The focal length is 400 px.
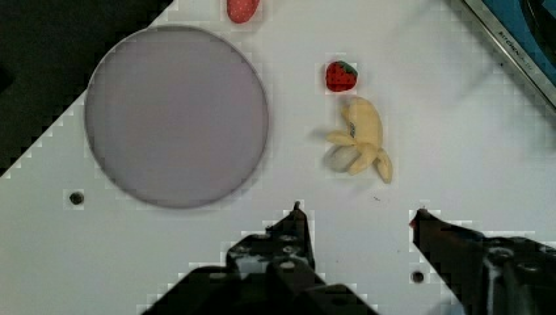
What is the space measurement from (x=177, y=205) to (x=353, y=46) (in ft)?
1.058

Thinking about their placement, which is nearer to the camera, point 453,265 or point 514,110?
point 453,265

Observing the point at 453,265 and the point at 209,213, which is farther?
the point at 209,213

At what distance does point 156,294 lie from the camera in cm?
55.3

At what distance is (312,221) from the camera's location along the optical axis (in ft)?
1.818

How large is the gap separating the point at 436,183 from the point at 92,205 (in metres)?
0.470

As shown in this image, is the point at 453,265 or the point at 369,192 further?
the point at 369,192

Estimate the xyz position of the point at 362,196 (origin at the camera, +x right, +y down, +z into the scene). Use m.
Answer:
(0.107, 0.060, 0.553)

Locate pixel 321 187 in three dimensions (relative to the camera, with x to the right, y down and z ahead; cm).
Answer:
(5.2, 4.7, 55.4)

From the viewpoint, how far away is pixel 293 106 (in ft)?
1.839

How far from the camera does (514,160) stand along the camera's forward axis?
55.5 cm

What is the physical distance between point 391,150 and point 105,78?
39.2 cm

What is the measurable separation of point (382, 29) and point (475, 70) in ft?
0.457

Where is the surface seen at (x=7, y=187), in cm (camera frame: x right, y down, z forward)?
(-37.4, 4.7, 54.7)

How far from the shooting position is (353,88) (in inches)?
21.96

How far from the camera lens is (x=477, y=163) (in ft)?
1.819

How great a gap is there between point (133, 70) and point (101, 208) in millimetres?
192

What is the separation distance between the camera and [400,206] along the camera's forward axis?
0.553 metres

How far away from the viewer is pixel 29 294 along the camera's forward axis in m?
0.547

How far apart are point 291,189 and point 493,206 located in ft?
0.908

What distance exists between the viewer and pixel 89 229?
55.4 centimetres
